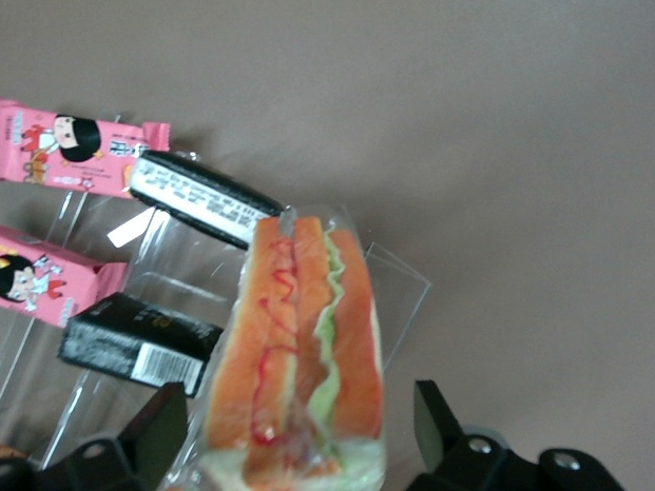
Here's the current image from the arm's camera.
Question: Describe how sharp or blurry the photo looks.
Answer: Slightly soft and grainy

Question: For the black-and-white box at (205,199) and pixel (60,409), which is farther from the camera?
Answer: Pixel (60,409) is farther.

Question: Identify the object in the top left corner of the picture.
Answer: It is a pink snack packet with a cartoon character on it.

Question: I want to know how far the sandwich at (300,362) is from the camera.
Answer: 4.7 inches or so.

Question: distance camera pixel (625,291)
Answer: 14.8 inches.

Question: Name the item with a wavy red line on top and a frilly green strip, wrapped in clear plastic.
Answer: A sandwich or hot dog bun

